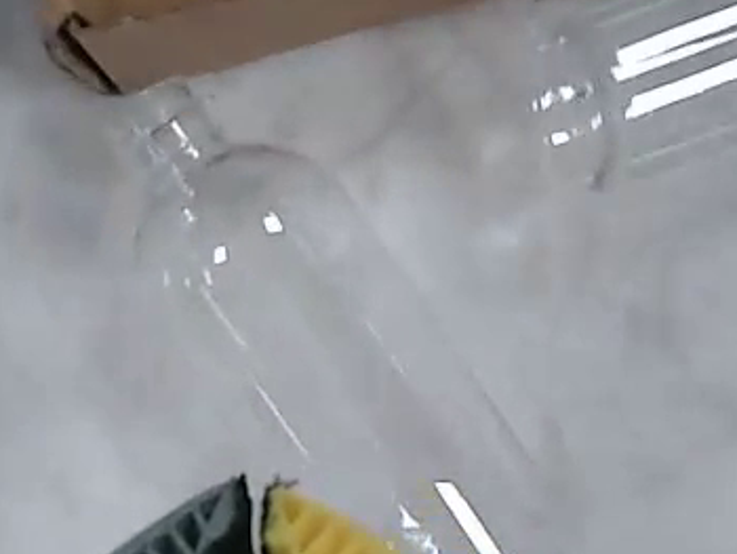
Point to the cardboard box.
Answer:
(276, 20)

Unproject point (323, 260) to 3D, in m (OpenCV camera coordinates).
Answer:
(-0.009, -0.003, 0.197)

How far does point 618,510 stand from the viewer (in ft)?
0.67

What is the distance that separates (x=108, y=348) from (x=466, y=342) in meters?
0.07

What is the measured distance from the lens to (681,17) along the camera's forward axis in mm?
205

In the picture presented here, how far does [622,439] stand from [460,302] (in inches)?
1.79

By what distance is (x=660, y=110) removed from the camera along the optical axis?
20.4cm

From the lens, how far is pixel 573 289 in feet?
0.66

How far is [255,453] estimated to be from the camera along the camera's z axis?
0.637 ft

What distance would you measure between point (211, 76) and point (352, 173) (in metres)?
0.04

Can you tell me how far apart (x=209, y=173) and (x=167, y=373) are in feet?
0.14

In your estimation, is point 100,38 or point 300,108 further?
point 300,108

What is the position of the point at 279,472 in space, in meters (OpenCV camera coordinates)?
(-0.019, 0.041, 0.195)

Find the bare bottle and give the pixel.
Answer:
(327, 338)

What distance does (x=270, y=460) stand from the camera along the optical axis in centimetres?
19.5

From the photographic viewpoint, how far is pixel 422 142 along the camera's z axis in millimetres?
200

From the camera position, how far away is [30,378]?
0.624 feet
